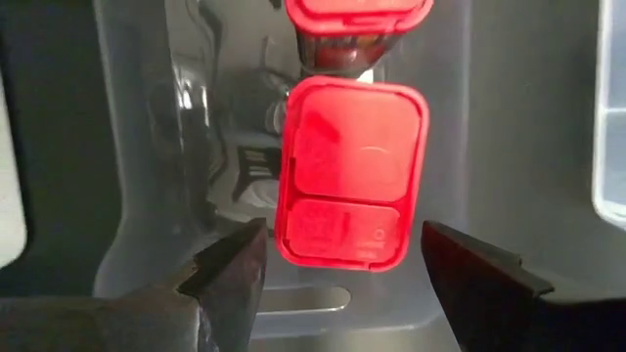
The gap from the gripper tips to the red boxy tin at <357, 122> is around 37 mm.
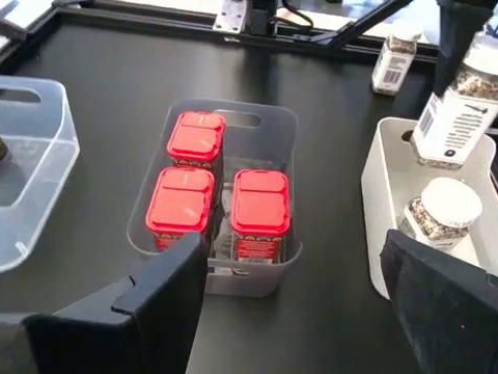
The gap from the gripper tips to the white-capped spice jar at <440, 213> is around 211 mm.
